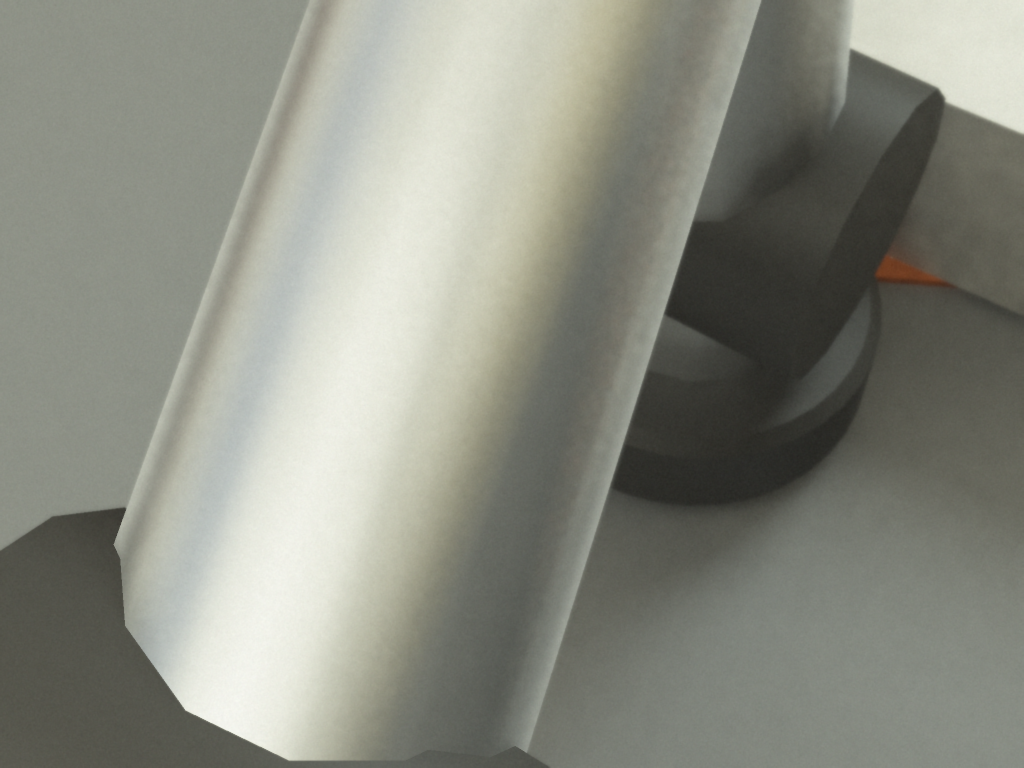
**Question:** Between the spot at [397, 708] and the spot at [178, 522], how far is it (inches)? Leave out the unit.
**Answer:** 1.5

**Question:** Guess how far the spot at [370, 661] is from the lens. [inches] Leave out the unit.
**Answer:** 9.0

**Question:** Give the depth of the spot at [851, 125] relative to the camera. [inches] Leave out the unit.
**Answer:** 17.3

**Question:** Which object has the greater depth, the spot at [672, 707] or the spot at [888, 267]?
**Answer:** spot at [888, 267]

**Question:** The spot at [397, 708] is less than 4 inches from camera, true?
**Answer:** Nope

